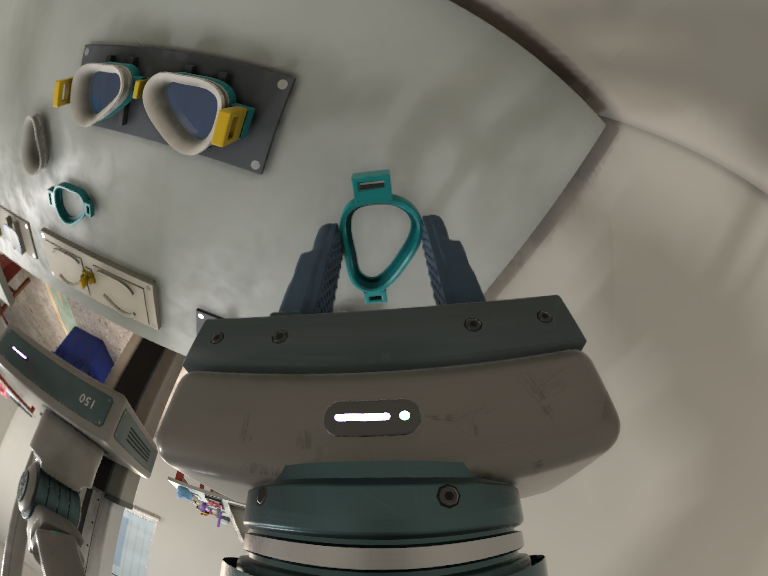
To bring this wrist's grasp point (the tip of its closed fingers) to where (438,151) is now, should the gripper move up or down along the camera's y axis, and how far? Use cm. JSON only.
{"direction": "up", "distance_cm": 5.8}

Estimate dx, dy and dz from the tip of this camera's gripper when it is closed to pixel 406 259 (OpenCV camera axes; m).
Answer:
(0.014, 0.013, 0.005)

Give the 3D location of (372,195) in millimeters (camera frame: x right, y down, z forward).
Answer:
(-6, -46, 141)

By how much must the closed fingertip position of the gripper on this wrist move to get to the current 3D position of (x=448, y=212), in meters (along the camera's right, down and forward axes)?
(0.047, -0.024, 0.038)

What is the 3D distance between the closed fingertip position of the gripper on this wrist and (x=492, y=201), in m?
0.091

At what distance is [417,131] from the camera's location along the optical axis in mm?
164

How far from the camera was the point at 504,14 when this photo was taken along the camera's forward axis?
12.2cm

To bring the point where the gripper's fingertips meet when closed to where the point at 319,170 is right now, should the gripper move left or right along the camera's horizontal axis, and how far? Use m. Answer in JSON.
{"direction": "left", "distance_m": 0.041}

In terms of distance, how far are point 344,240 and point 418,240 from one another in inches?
1.59

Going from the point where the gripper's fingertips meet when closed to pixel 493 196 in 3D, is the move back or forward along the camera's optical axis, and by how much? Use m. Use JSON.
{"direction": "forward", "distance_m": 0.030}

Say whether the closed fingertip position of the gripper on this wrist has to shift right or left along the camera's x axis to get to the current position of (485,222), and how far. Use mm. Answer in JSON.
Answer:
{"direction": "right", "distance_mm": 76}

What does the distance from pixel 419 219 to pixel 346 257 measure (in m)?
0.046

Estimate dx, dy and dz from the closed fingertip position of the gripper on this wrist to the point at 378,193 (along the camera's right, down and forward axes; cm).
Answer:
(-0.1, -1.7, -2.0)

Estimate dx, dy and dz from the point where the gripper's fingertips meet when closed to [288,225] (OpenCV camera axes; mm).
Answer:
(-68, -16, 42)

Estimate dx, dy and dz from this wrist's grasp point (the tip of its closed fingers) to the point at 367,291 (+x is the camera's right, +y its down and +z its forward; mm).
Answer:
(-9, 32, 19)

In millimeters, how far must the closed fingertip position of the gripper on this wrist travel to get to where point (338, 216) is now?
53

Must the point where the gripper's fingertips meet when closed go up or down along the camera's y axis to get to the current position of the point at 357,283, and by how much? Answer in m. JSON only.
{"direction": "down", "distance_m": 0.027}

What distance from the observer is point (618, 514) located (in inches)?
3.40

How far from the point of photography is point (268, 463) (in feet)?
0.153

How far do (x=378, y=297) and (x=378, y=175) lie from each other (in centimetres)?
8.0
